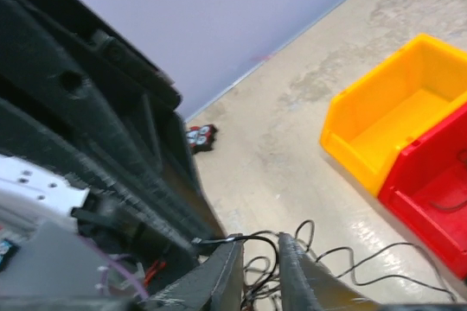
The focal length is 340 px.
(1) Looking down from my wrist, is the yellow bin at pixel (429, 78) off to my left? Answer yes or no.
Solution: no
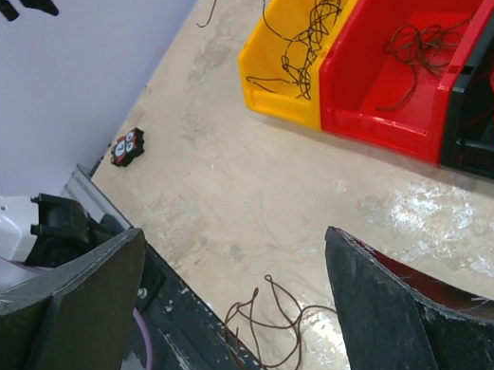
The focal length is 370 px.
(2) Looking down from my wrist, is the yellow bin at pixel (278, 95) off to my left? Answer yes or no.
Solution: no
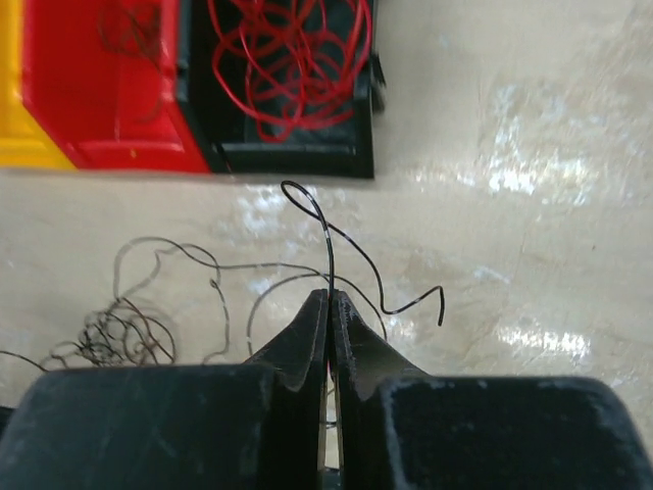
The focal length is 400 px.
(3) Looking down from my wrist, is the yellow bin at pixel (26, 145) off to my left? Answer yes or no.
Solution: yes
